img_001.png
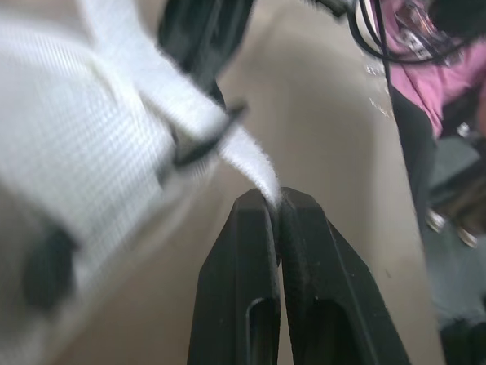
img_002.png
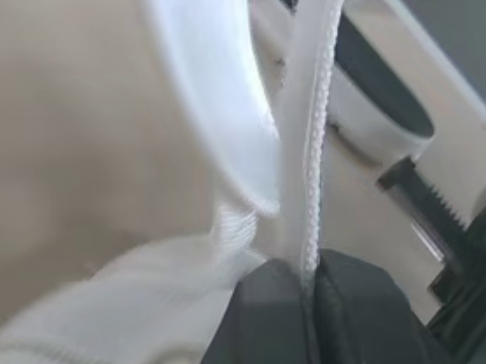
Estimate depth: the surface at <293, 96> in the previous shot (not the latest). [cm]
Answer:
Roughly 23.1 cm.
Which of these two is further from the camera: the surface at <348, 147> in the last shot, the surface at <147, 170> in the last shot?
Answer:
The surface at <348, 147> in the last shot.
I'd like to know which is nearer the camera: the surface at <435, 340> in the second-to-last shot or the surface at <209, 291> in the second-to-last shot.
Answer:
The surface at <209, 291> in the second-to-last shot.
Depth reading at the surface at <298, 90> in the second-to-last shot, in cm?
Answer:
Roughly 23.9 cm.
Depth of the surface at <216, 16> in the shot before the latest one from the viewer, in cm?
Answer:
Roughly 10.9 cm.
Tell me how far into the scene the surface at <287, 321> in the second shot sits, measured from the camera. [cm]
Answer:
Roughly 7.3 cm.
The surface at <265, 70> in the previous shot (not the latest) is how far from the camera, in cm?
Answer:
Roughly 23.5 cm.
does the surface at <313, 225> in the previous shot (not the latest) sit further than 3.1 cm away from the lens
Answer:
Yes.
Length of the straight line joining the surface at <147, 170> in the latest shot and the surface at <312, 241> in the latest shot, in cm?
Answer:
Roughly 14.2 cm.
